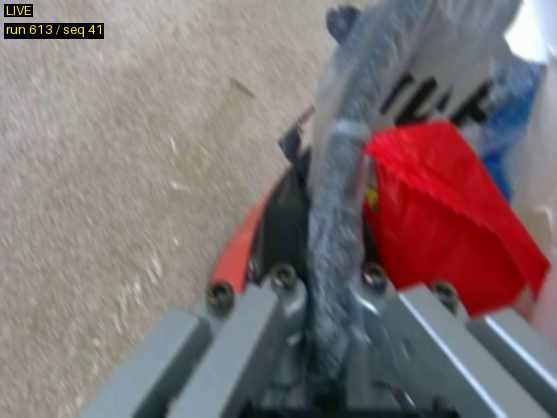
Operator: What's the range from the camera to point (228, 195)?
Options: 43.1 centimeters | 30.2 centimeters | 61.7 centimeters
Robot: 43.1 centimeters
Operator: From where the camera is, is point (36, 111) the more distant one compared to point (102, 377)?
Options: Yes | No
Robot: Yes
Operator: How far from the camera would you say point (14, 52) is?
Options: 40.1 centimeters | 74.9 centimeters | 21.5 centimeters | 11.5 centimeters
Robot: 40.1 centimeters
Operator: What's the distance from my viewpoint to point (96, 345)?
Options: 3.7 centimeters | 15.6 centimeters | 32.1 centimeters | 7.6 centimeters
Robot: 32.1 centimeters
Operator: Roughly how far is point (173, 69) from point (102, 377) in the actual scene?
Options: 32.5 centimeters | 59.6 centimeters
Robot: 32.5 centimeters
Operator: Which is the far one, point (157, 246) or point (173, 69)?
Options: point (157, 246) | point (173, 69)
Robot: point (173, 69)
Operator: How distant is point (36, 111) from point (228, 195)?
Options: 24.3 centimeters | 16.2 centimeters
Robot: 24.3 centimeters
